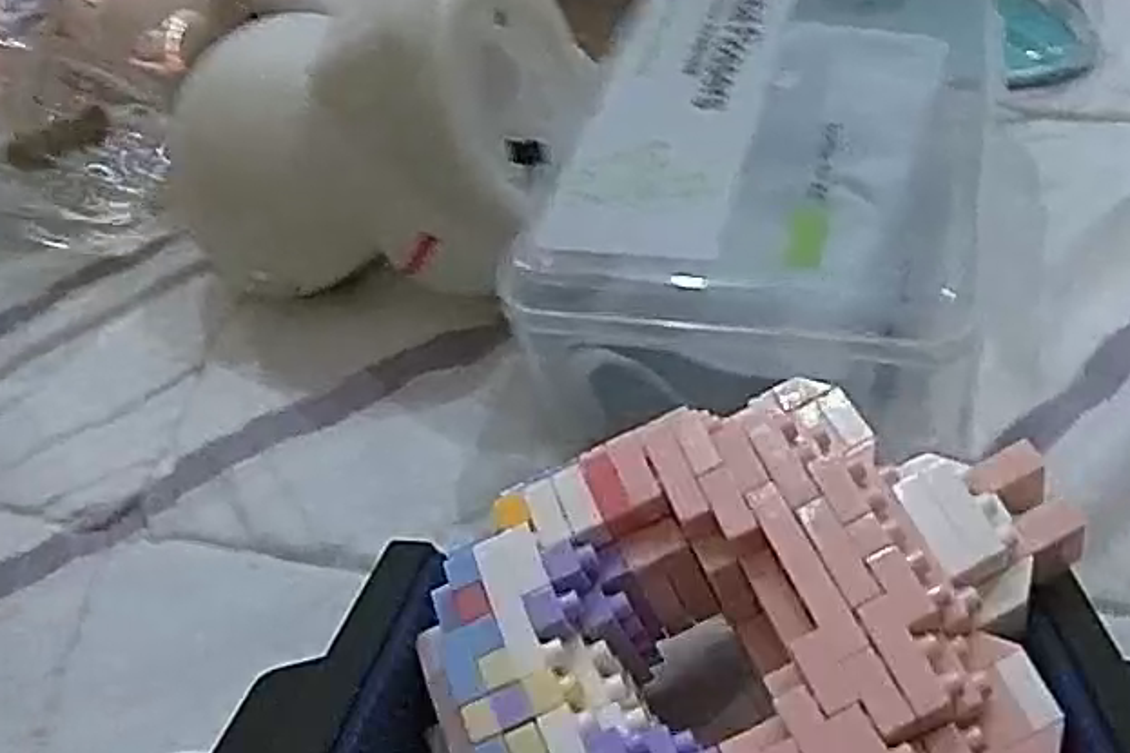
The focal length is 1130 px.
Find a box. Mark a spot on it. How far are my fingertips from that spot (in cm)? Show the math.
Where the fingertips would meet: at (725, 599), depth ≈ 12.9 cm
Box: at (760, 211), depth ≈ 13.6 cm
Ahead = object depth - fingertip depth = 13.6 - 12.9 = 0.7 cm
Right of the fingertips ≈ 0.4 cm
Down from the fingertips ≈ -4.6 cm
Total distance = √(ahead² + right² + down²) = √(0.7² + 0.4² + (-4.6)²) = 4.7 cm
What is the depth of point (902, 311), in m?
0.128
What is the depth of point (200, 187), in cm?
16.2
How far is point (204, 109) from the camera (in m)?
0.162
